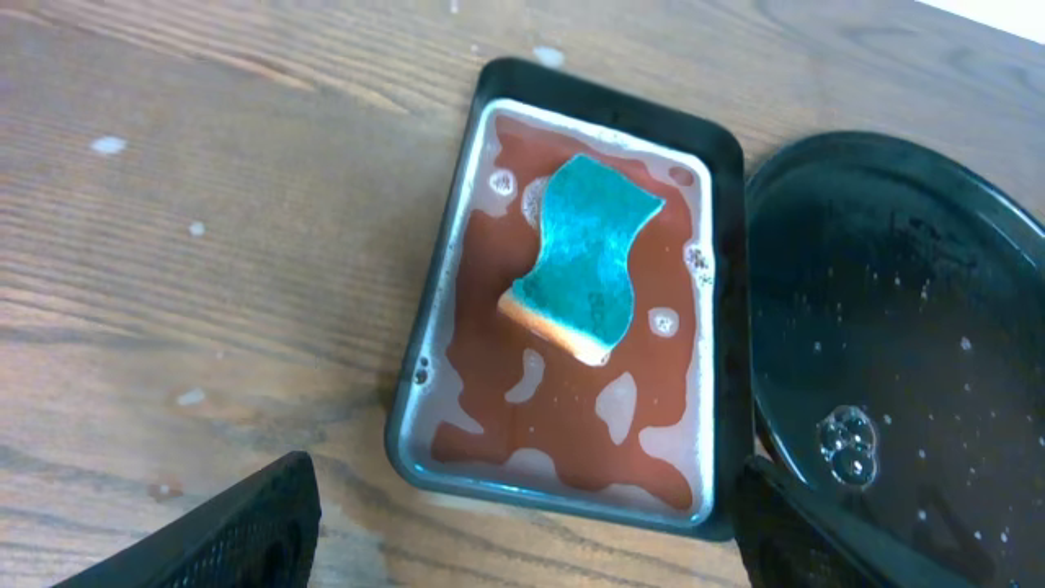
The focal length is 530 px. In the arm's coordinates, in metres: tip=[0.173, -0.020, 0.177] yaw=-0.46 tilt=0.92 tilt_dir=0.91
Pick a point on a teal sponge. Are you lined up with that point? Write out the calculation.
Teal sponge: pixel (582, 253)
Where the gripper would land if lowered straight down: (427, 519)
Offset right in the picture ≈ 0.072 m
Offset up in the picture ≈ 0.141 m
Picture right, in the arm's axes = (cos(yaw), sin(yaw)) = (cos(-0.46), sin(-0.46)) = (0.896, -0.444)
Picture up, in the arm's axes = (-sin(yaw), cos(yaw)) = (0.444, 0.896)
Move = offset right × picture right + offset up × picture up = 0.072 × (0.896, -0.444) + 0.141 × (0.444, 0.896) = (0.127, 0.094) m
Goal = tip + move = (0.173, -0.020) + (0.127, 0.094) = (0.300, 0.074) m
Length of the move = √(0.127² + 0.094²) = 0.158 m
Lined up (within 0.02 m)? 0.158 ≥ 0.02, so no
